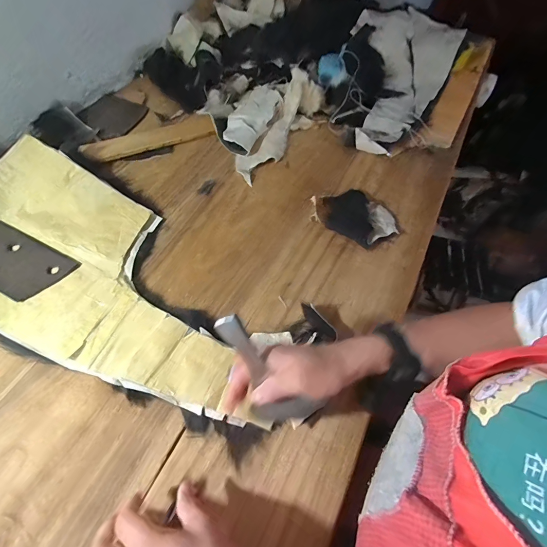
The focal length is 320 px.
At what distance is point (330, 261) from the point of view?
53.9cm

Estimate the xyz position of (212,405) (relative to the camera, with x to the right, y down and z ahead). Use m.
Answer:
(-0.076, 0.165, 0.406)

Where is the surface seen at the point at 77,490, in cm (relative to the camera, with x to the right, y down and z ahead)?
(-22.0, 24.4, 37.1)

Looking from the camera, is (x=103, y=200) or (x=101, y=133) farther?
(x=101, y=133)

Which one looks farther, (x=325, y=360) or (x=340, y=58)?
(x=340, y=58)

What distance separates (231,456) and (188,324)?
0.18m

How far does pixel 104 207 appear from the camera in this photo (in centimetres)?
56.2

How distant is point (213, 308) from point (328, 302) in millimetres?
177

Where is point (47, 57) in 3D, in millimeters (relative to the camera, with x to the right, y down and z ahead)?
(-460, -440, 674)

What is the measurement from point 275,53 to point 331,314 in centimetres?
65.3

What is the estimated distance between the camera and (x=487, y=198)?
5.722 feet

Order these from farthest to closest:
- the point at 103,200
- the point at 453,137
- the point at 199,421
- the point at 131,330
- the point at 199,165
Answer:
the point at 453,137 > the point at 199,165 > the point at 103,200 > the point at 131,330 > the point at 199,421

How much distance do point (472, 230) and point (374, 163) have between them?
1.47 m

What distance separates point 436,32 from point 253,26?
1.700 ft

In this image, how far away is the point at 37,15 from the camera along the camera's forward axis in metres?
0.66

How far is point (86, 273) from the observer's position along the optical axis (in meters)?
0.50

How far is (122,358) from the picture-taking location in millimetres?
421

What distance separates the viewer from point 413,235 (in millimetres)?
573

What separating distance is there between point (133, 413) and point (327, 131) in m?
0.64

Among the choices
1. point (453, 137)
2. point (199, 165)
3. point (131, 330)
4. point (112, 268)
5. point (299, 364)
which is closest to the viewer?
point (299, 364)

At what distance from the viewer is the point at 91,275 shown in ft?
1.64

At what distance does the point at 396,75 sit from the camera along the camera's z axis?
2.637 ft

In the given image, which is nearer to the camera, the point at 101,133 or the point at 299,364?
the point at 299,364
